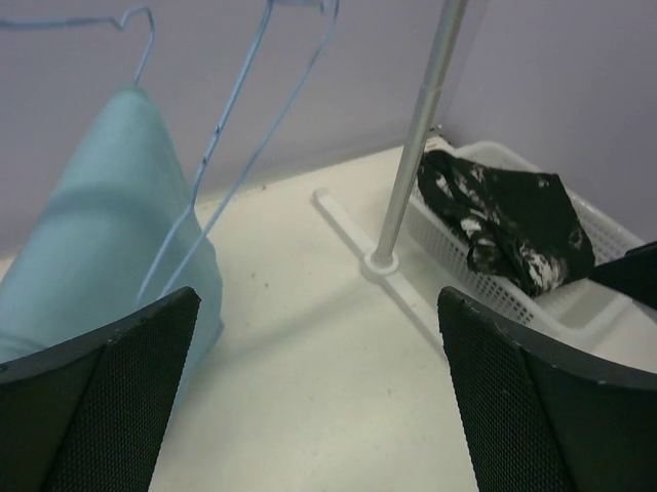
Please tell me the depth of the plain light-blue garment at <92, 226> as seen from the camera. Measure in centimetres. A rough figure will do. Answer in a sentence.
The plain light-blue garment at <92, 226> lies at roughly 28 cm from the camera.
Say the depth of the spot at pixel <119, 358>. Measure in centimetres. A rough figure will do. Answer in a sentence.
The depth of the spot at pixel <119, 358> is 10 cm.
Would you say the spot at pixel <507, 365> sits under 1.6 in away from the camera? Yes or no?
no
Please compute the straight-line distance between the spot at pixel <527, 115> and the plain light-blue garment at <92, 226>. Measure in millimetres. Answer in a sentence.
The segment joining the spot at pixel <527, 115> and the plain light-blue garment at <92, 226> has a length of 787 mm.
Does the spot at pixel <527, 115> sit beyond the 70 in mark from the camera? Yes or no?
no
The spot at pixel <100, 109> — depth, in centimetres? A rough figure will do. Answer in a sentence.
In this image, the depth of the spot at pixel <100, 109> is roughly 54 cm.
